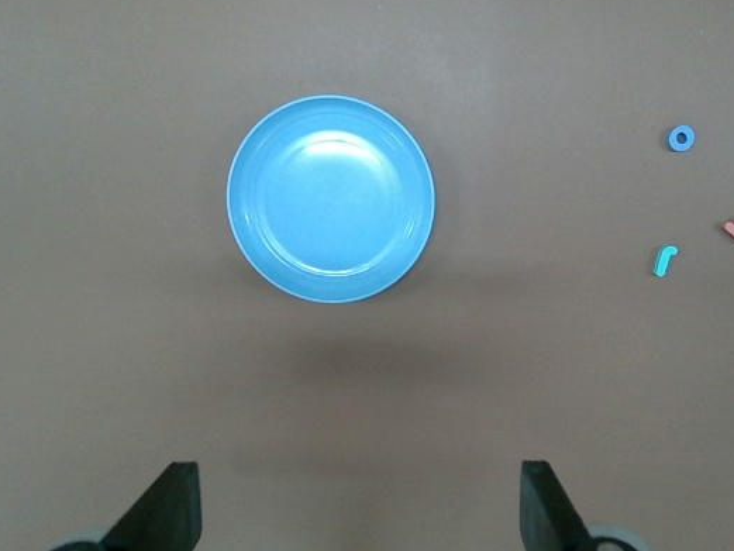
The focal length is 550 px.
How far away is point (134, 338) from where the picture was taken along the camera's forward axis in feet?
1.90

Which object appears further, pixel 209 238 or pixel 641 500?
pixel 641 500

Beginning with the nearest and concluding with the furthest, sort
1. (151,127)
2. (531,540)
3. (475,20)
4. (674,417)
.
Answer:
(531,540), (475,20), (151,127), (674,417)

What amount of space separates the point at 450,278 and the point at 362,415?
174 millimetres

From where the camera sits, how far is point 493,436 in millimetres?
586

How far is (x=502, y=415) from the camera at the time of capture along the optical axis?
58.1cm

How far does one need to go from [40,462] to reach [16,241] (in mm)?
243

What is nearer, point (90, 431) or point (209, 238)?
point (209, 238)

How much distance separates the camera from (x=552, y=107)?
0.52 metres

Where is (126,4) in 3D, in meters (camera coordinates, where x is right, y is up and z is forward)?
(-0.224, 0.252, 0.512)

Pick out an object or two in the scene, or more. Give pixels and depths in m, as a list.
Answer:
- blue plate (333, 200): 0.535 m

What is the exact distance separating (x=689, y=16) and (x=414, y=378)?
1.456 ft

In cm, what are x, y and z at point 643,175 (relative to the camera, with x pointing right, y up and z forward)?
(27.5, 10.0, 52.6)

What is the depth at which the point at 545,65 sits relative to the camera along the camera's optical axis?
508 mm

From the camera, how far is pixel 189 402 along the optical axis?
0.59 m

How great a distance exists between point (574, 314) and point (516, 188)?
14.6 cm

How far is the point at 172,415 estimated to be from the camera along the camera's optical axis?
595 mm

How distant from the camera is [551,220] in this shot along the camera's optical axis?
538 mm
